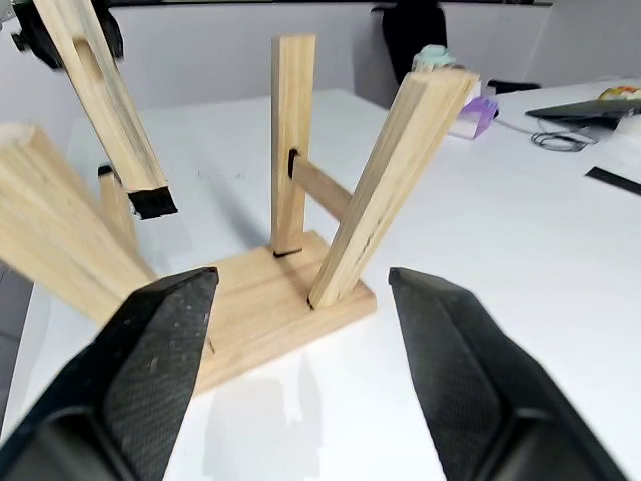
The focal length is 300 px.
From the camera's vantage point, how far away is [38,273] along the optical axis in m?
0.116

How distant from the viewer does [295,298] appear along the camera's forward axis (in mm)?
299

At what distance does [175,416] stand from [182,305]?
0.026 m

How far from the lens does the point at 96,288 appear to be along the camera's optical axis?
0.442 feet

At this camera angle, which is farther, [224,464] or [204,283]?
[224,464]

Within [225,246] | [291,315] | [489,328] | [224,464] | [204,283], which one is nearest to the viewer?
[489,328]

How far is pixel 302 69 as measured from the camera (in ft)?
0.714

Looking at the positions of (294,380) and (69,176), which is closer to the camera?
(69,176)

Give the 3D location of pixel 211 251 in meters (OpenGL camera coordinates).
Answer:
(-0.129, 0.009, -0.385)

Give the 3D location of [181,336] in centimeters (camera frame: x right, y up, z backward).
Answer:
(-3.3, -2.0, -7.7)

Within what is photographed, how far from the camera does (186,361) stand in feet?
0.262

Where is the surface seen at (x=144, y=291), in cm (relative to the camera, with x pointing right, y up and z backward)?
(-4.1, -0.8, -7.4)

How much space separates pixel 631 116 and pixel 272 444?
3.239ft

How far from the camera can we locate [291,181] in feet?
0.897

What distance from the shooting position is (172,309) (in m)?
0.073

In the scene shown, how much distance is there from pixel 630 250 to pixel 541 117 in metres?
0.526

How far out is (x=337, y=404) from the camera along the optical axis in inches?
9.88

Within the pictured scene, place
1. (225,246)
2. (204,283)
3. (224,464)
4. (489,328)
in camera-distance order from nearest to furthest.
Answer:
1. (489,328)
2. (204,283)
3. (224,464)
4. (225,246)

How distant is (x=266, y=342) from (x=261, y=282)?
7.0 centimetres

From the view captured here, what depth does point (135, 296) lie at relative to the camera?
0.237 ft

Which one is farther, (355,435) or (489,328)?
(355,435)

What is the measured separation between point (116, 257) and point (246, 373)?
17.3cm

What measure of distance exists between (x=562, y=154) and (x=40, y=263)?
2.641ft
